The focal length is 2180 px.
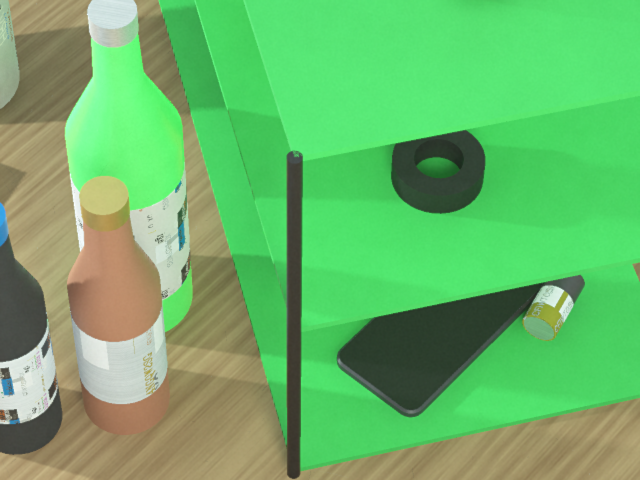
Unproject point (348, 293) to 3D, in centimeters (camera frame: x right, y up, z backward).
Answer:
(1.8, -3.3, -135.2)

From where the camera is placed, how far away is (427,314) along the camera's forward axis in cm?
153.8

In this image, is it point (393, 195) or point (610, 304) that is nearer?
point (393, 195)

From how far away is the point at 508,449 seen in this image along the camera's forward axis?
1489 millimetres

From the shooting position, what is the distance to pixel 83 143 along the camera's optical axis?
1.388 m

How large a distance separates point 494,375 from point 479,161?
0.637 ft

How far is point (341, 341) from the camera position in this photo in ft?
5.032

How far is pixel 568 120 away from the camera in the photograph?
1.436m

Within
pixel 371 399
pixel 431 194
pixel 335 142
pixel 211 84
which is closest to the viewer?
pixel 335 142

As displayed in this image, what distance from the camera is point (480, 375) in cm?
151.8

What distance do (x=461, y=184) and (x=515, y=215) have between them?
0.041 meters

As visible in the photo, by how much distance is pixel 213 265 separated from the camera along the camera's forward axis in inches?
62.11

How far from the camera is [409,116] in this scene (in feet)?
3.992

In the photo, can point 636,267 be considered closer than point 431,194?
No

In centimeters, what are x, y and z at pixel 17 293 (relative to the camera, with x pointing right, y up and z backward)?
(-18.9, -3.3, -136.0)

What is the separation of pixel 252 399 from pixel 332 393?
0.056 metres

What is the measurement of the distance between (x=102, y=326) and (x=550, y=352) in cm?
33.4
